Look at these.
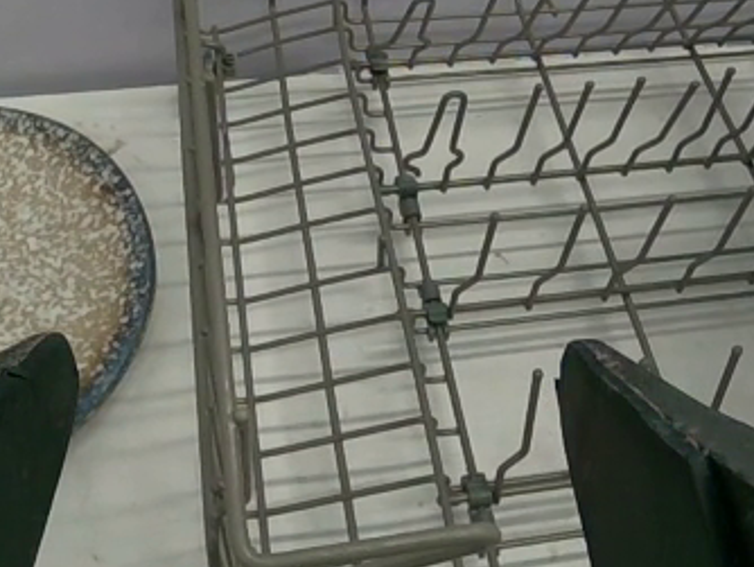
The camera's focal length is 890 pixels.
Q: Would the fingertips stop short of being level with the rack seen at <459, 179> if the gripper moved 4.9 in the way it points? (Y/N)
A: Y
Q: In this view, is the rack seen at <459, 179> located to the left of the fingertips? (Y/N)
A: N
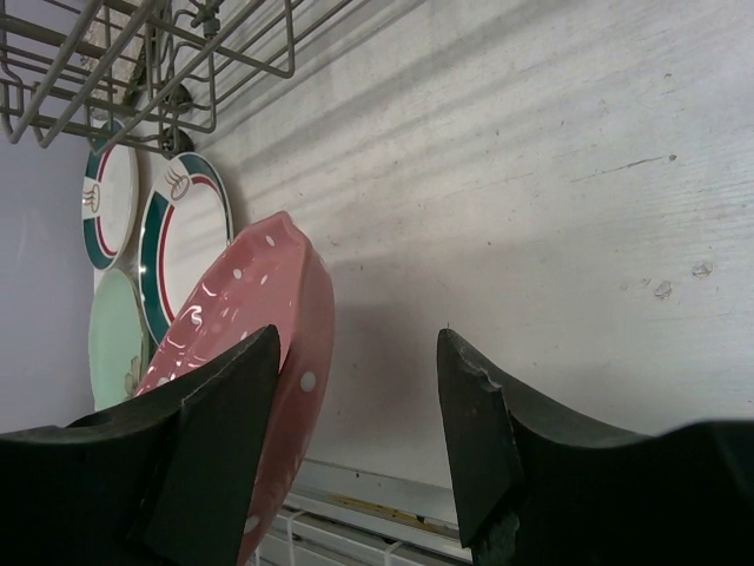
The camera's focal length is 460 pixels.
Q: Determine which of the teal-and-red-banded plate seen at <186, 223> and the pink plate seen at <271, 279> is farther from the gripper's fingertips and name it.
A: teal-and-red-banded plate
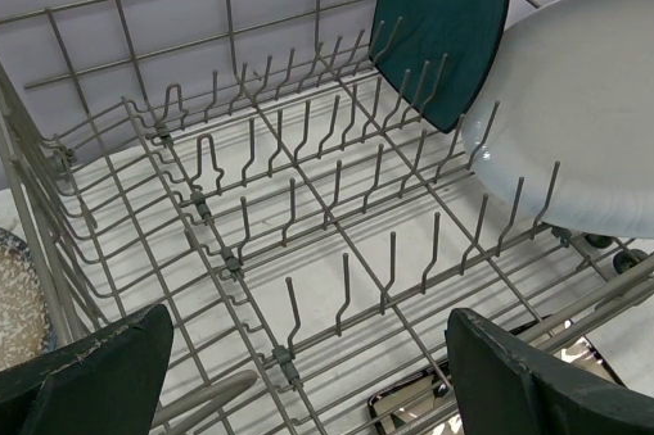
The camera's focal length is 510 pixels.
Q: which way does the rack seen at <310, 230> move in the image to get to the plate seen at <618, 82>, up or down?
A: up
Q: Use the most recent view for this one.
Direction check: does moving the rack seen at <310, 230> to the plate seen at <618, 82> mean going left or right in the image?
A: right
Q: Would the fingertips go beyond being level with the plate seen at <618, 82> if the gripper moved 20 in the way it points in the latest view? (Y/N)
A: Y
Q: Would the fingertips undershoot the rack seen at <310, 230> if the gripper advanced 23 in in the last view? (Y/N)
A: N
